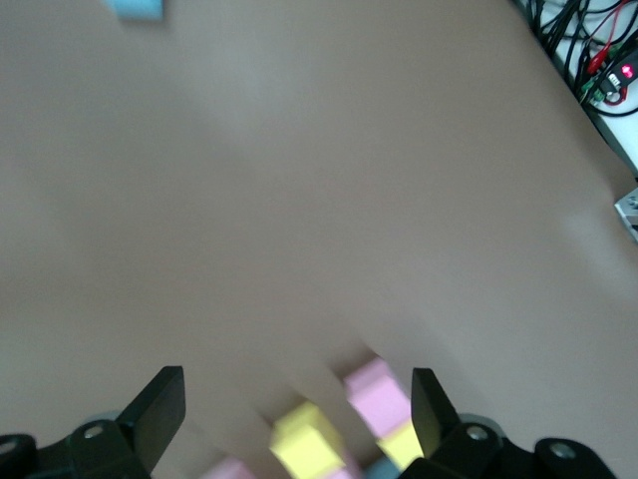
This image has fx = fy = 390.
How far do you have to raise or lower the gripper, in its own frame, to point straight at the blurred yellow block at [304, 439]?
0.214 meters down
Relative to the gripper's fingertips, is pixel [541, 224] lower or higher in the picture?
higher
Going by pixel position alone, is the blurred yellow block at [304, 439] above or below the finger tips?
below
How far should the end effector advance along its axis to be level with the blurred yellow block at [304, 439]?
roughly 0.306 meters
